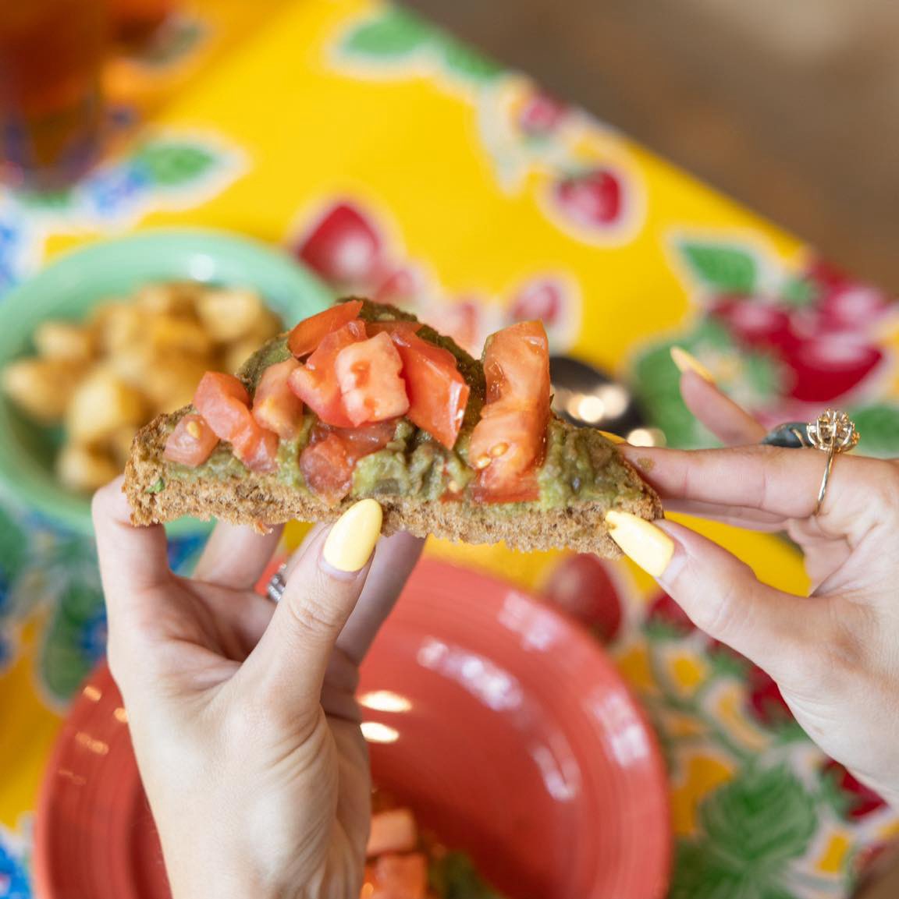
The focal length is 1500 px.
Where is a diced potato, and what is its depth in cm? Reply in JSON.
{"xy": [103, 406], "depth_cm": 50.2}
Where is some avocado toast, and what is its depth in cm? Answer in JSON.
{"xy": [387, 440], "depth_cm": 36.9}
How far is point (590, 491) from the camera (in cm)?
37.2
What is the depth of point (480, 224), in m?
0.59
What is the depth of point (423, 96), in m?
0.63
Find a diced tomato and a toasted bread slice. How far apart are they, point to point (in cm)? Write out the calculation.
Diced tomato: pixel (513, 415), depth ~ 36.8 cm
Toasted bread slice: pixel (398, 501), depth ~ 37.2 cm
Offset across the image ~ 3.6 cm
Depth offset = 37.2 - 36.8 = 0.4 cm
Total distance = sqrt(offset across the image**2 + depth offset**2) = sqrt(3.6**2 + 0.4**2) = 3.6 cm
